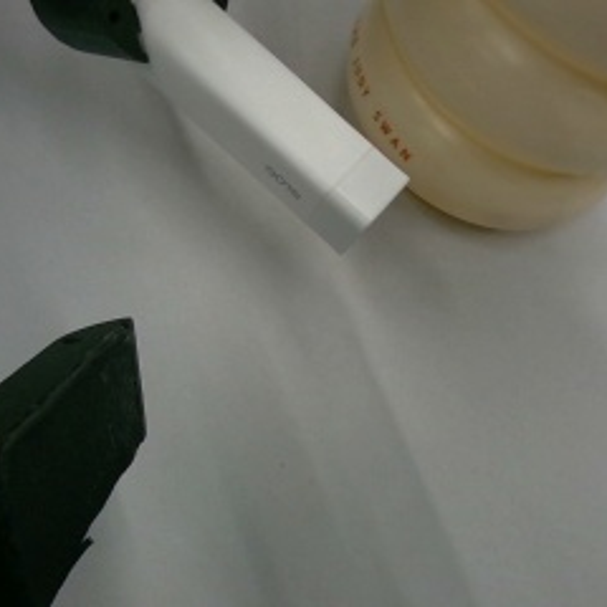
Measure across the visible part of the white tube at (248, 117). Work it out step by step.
Physical size ≈ 2.3 cm
Edges: (224, 145), (289, 72)
Apparent size = √((289 − 224)² + (145 − 72)²) = 98 px
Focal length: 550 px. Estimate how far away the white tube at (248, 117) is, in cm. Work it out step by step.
Distance from the camera = focal length × physical size / apparent size = 550 × 2.3 / 98 = 12.9 cm
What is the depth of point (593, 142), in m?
0.139
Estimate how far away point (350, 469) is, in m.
0.143
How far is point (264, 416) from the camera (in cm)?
14.2
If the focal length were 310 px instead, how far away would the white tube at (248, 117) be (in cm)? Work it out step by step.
Distance from the camera = focal length × physical size / apparent size = 310 × 2.3 / 98 = 7.3 cm
